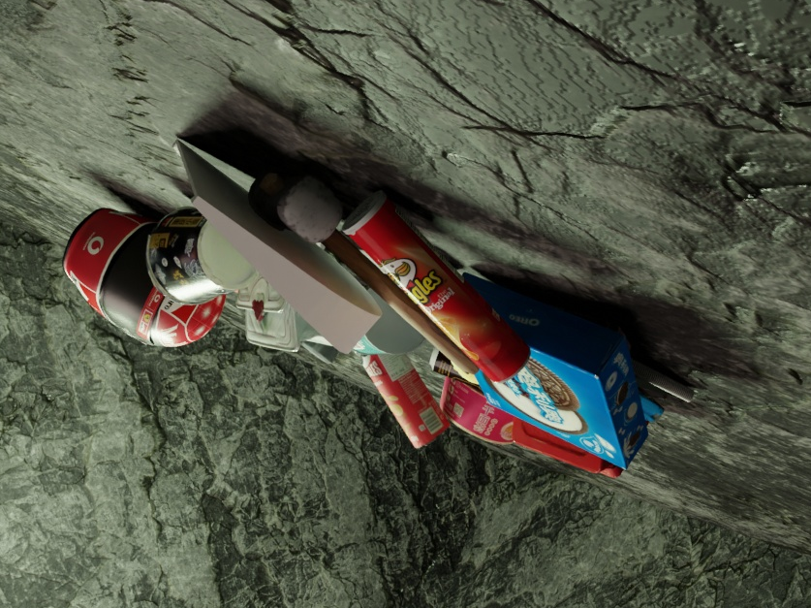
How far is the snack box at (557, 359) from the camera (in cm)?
98.8
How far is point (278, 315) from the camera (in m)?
1.183
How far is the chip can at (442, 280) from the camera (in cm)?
83.8
